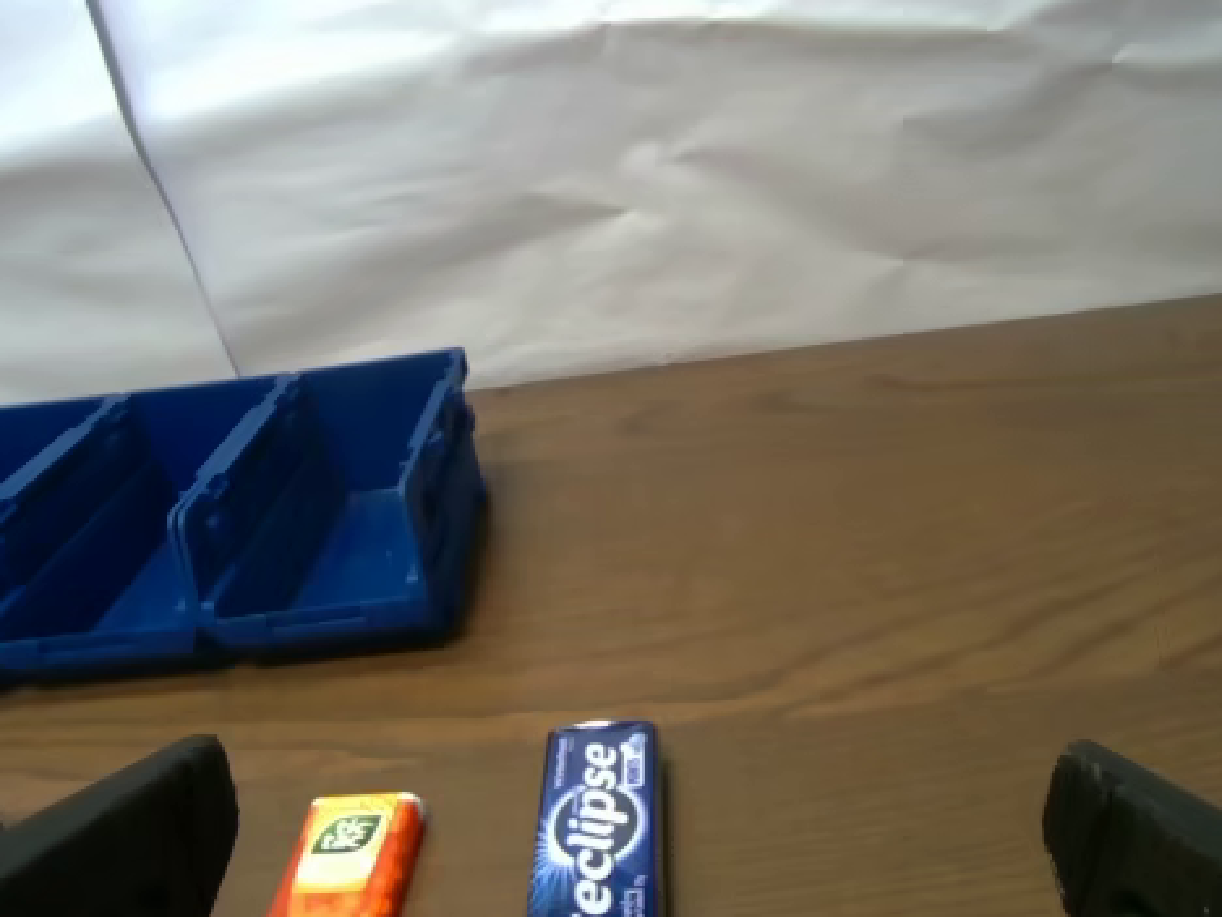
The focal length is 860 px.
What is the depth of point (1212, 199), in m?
0.581
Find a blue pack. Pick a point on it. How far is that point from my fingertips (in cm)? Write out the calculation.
Where the fingertips would meet: at (650, 741), depth ≈ 9.9 cm
Blue pack: at (596, 829), depth ≈ 26.6 cm
Ahead = object depth − fingertip depth = 26.6 − 9.9 = 16.7 cm
Right of the fingertips ≈ -1.6 cm
Down from the fingertips ≈ 7.9 cm
Distance = √(ahead² + right² + down²) = √(16.7² + (-1.6)² + 7.9²) = 18.5 cm
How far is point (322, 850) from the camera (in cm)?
27.9
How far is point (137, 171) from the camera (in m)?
0.539
